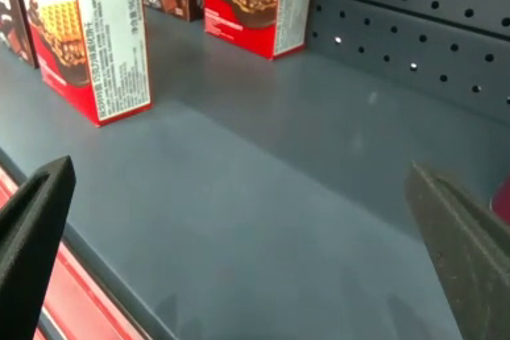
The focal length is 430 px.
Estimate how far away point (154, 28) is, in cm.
47.5
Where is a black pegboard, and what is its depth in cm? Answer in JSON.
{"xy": [505, 79], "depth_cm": 33.4}
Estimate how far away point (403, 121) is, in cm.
34.1
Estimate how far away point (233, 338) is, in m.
0.202
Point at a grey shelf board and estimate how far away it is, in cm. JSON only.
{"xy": [244, 236], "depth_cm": 25.0}
